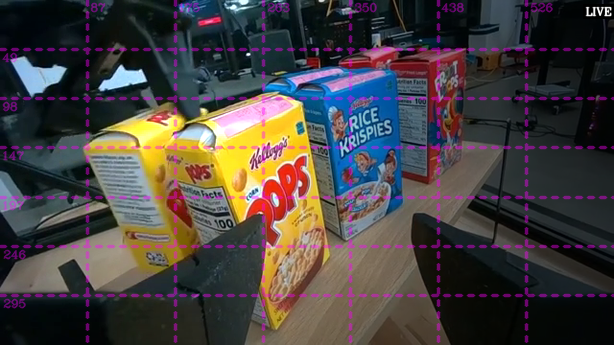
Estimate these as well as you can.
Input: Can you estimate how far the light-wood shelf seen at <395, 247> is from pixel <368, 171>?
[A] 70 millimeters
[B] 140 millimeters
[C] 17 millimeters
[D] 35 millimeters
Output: A
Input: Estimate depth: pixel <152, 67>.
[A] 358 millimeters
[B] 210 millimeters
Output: B
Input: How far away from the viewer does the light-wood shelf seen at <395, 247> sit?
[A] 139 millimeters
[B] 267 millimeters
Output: B
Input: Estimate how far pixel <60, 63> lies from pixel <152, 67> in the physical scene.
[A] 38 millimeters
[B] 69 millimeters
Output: B
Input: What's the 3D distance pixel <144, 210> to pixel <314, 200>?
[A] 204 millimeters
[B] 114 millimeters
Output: B
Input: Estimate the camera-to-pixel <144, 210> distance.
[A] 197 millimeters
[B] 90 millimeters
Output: A
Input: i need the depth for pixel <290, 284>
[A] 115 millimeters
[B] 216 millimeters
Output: B
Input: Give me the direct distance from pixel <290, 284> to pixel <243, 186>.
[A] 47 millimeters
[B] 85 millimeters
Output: B
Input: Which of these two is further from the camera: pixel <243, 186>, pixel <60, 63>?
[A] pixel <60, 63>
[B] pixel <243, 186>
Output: A
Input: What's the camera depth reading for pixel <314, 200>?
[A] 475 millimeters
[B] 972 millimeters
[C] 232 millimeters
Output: C
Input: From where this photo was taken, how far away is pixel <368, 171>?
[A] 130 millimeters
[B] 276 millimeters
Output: B
